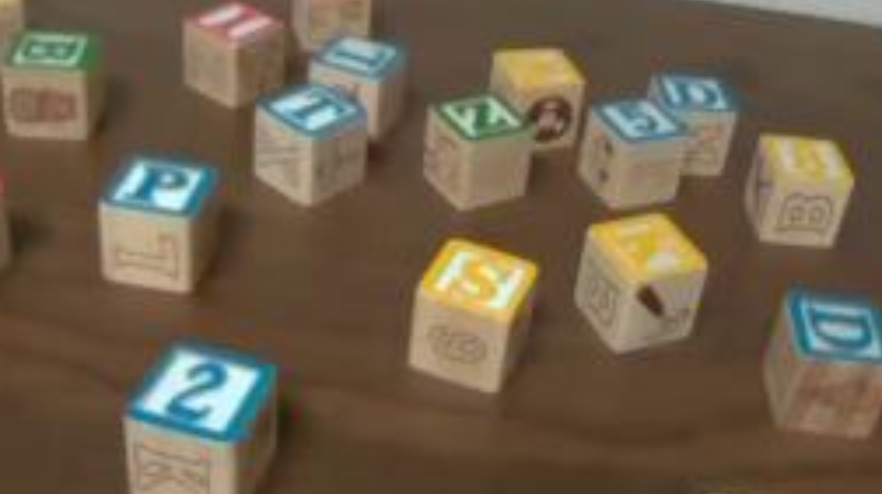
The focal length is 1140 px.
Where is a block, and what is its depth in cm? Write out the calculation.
Position in the image: (204, 404)
Edge pixels: (127, 412), (272, 452)
Span in the image = sqrt((272 - 127)^2 + (452 - 412)^2) = 150 px
Real span: about 3.9 cm
Depth = focal length * real span / span in the image = 1140 * 3.9 / 150 = 29.6 cm
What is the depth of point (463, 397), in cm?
34.1
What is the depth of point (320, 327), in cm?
36.0
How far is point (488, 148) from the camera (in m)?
0.415
